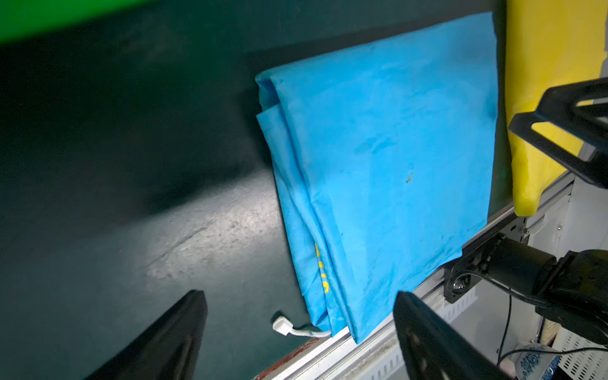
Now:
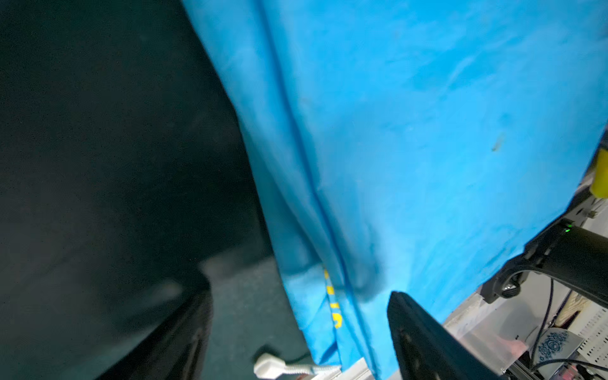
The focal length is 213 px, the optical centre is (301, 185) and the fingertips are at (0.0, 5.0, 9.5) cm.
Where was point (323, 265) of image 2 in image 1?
[316, 248]
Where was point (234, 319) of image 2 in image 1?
[262, 287]
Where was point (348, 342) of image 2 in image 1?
[334, 306]
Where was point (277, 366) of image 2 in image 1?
[287, 324]
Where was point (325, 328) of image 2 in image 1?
[318, 294]
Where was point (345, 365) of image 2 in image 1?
[334, 331]
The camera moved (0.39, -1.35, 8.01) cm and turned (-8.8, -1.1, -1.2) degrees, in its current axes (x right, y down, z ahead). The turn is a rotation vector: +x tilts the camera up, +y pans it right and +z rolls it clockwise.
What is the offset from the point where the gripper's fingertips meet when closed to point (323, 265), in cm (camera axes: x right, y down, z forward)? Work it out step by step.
Same point in image 1: (316, 248)
Lens distortion: small
Corrected for the turn = (316, 248) rotated by (8.8, 1.1, 1.2) degrees = (319, 214)
Parallax in y = 214 − 265 = -51 px
Pixels from centre = 214 − 185 = 29 px
Depth = (focal length × move down − pixels from centre × move ahead) / parallax = (213 × (-1.35) − 29 × 8.01) / (-51) = (-287.55 − 232.29) / (-51) = -519.84 / (-51) = 10.2 cm
Right of the camera ≈ 1.1 cm
Down from the camera ≈ 3.6 cm
From the fingertips = (right, down, depth) − fingertips = (1.1, 3.6, 10.2) − (0.0, 5.0, 9.5) = (1.1, -1.4, 0.7) cm
Between the fingers? maybe
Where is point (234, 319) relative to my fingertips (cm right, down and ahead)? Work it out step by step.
Same point in image 1: (262, 287)
Lens distortion: small
Corrected for the turn = (262, 287) rotated by (8.8, 1.1, 1.2) degrees = (267, 248)
Parallax in y = 248 − 319 = -71 px
Pixels from centre = 248 − 185 = 63 px
Depth = (focal length × move down − pixels from centre × move ahead) / parallax = (213 × (-1.35) − 63 × 8.01) / (-71) = (-287.55 − 504.63) / (-71) = -792.18 / (-71) = 11.2 cm
Right of the camera ≈ -3.5 cm
Down from the camera ≈ 6.6 cm
From the fingertips = (right, down, depth) − fingertips = (-3.5, 6.6, 11.2) − (0.0, 5.0, 9.5) = (-3.5, 1.6, 1.7) cm
Between the fingers? no
